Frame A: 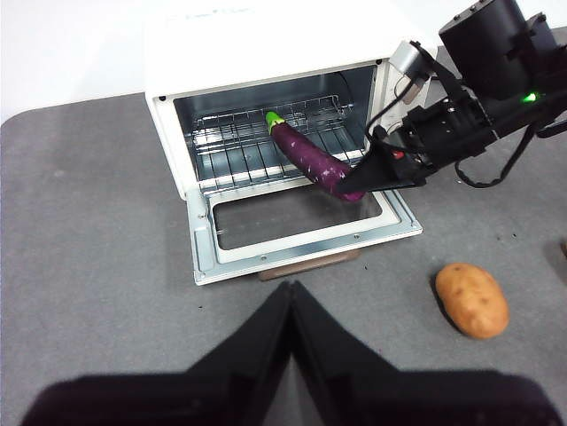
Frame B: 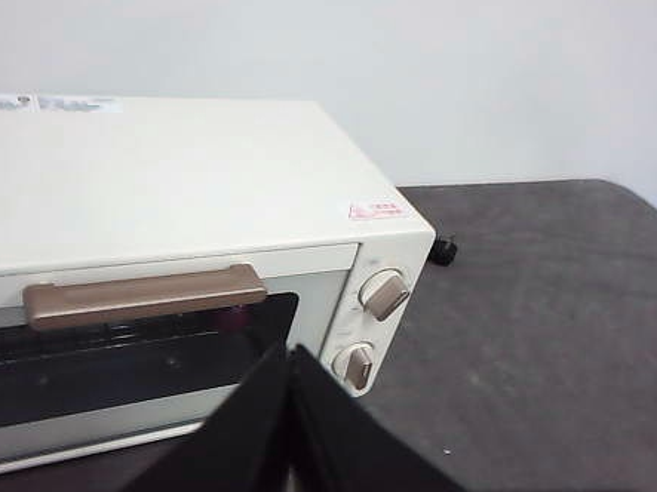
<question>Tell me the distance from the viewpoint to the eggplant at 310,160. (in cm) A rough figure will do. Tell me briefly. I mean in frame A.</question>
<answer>Relative to the camera, the eggplant at 310,160 sits at a depth of 51 centimetres.</answer>
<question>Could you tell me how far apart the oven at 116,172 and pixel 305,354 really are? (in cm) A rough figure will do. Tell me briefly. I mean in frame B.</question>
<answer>Taking depth into account, the oven at 116,172 and pixel 305,354 are 35 centimetres apart.</answer>
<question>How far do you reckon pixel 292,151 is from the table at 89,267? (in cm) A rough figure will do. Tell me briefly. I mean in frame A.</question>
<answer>The distance separating pixel 292,151 and the table at 89,267 is roughly 32 centimetres.</answer>
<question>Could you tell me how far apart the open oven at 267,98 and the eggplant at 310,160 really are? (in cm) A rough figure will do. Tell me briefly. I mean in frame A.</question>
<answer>The estimated distance from the eggplant at 310,160 to the open oven at 267,98 is 24 centimetres.</answer>
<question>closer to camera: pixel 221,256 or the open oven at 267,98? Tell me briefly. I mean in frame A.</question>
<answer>Checking pixel 221,256 against the open oven at 267,98, the one with less depth is pixel 221,256.</answer>
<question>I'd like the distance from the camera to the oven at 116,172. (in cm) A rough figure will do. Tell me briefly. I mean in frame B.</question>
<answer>Measured from the camera, the oven at 116,172 is 44 centimetres away.</answer>
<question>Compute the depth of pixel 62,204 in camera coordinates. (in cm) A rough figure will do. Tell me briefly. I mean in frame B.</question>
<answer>The camera sees pixel 62,204 at a depth of 40 centimetres.</answer>
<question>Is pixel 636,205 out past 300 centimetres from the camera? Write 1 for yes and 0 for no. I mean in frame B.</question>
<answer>0</answer>
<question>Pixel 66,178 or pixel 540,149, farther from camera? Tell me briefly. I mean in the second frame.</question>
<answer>Of pixel 66,178 and pixel 540,149, the one with the larger depth is pixel 540,149.</answer>
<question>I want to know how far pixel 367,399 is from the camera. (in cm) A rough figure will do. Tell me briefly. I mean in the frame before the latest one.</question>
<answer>The estimated depth of pixel 367,399 from the camera is 5 centimetres.</answer>
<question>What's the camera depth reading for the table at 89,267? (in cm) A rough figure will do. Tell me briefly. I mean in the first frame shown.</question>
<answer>The table at 89,267 has a depth from the camera of 55 centimetres.</answer>
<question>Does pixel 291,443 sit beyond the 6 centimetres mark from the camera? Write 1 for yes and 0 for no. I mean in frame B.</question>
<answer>1</answer>
